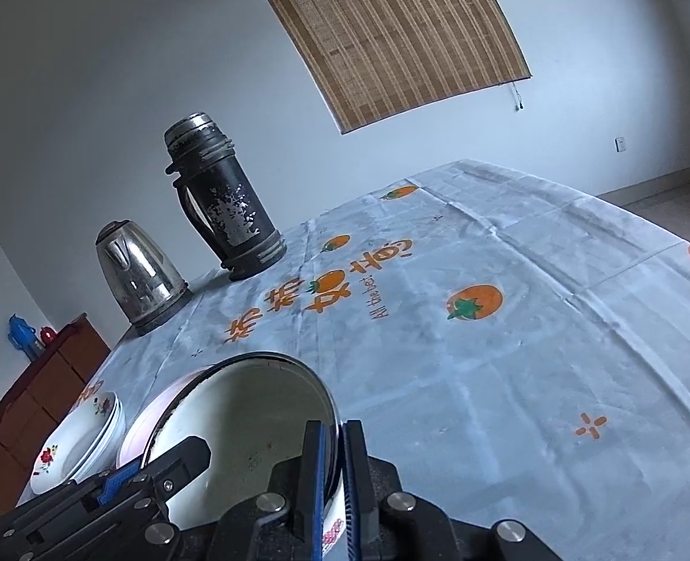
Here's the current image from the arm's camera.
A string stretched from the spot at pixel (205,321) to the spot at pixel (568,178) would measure 2.2 meters.
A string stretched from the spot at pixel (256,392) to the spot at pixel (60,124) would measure 2.5 meters.
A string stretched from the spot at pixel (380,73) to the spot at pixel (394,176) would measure 0.6 meters.
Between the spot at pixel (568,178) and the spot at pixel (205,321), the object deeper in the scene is the spot at pixel (568,178).
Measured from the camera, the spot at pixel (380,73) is 1.7 meters away.
